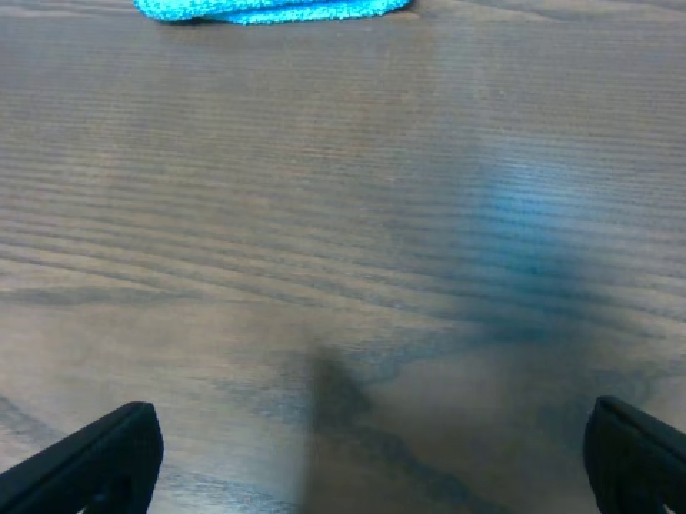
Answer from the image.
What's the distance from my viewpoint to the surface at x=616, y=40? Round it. Approx. 9 inches.
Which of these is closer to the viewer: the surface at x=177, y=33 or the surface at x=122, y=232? The surface at x=122, y=232.
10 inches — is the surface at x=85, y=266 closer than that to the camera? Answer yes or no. Yes.
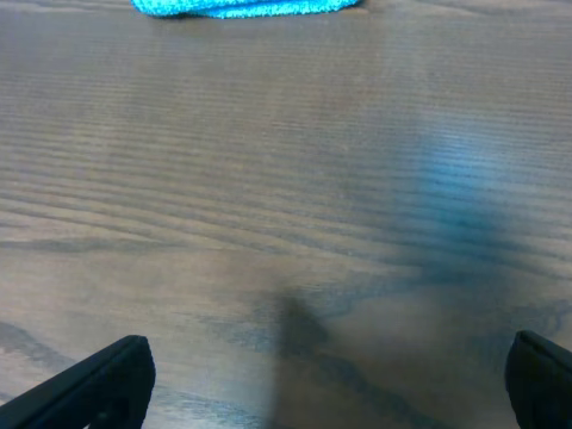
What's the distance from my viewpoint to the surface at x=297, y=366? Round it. Approx. 7 inches.
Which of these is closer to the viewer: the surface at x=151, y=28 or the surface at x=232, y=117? The surface at x=232, y=117.
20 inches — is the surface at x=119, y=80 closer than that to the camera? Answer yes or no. Yes.
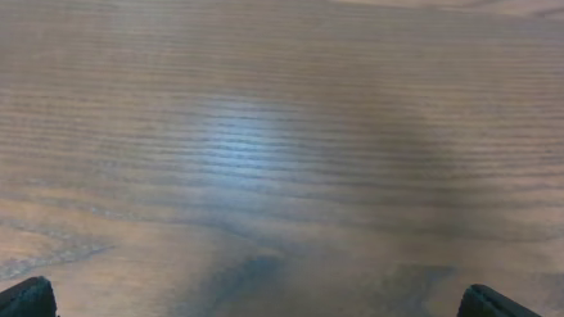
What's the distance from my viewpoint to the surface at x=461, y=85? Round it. Approx. 10 inches.
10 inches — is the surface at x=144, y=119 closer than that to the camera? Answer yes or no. Yes.
